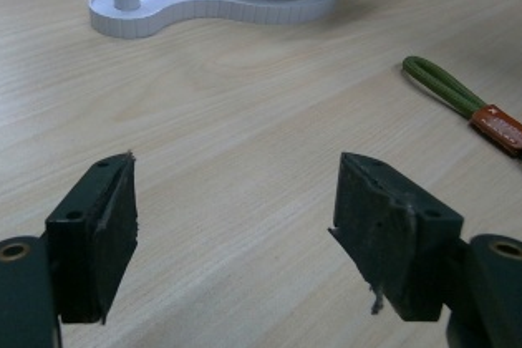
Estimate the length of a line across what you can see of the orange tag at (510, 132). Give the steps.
Actual size ~ 1.7 cm
Edges: (502, 145), (518, 122)
Apparent size = sqrt((518 - 502)**2 + (145 - 122)**2) = 28 px
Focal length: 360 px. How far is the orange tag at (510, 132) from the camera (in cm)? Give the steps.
Distance from the camera = focal length * actual size / apparent size = 360 * 1.7 / 28 = 21.9 cm
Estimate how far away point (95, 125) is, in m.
0.199
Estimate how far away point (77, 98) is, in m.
0.214
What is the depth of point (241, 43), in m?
0.277
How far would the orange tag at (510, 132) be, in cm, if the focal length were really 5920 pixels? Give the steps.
Distance from the camera = focal length * actual size / apparent size = 5920 * 1.7 / 28 = 359.4 cm
